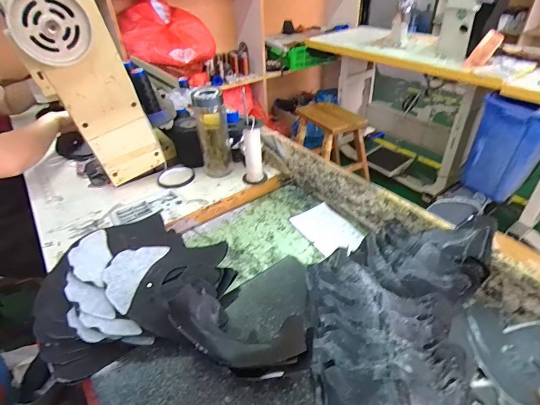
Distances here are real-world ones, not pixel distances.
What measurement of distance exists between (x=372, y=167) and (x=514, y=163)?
821 mm

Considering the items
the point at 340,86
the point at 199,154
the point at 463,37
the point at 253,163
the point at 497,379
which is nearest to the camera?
the point at 497,379

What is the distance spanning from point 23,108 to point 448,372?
139.8 centimetres

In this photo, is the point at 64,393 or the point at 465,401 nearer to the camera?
the point at 465,401

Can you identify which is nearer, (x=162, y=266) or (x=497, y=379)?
(x=497, y=379)

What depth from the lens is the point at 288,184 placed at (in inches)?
31.66

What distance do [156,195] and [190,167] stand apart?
0.428 feet

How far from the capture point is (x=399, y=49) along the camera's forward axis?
5.670 feet

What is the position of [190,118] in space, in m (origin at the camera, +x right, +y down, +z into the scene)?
(-0.200, -0.210, 0.812)

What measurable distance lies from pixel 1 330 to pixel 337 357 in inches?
55.41

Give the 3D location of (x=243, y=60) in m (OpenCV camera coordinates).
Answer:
(-0.165, -0.873, 2.001)

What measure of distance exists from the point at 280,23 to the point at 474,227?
6.454ft

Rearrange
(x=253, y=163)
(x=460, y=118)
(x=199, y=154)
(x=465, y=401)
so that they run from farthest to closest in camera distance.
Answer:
(x=460, y=118) → (x=199, y=154) → (x=253, y=163) → (x=465, y=401)

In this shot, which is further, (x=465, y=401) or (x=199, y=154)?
(x=199, y=154)

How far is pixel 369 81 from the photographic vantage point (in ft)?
7.34

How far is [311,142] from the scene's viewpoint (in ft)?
7.57

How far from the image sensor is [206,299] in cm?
47.5

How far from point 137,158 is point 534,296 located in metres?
0.78

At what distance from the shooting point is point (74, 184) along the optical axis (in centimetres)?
81.5

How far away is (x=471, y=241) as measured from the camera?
1.578 feet

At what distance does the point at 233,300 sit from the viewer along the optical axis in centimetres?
50.7

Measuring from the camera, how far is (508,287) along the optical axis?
0.47m

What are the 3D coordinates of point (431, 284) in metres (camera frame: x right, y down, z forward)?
(0.239, 0.122, 0.480)
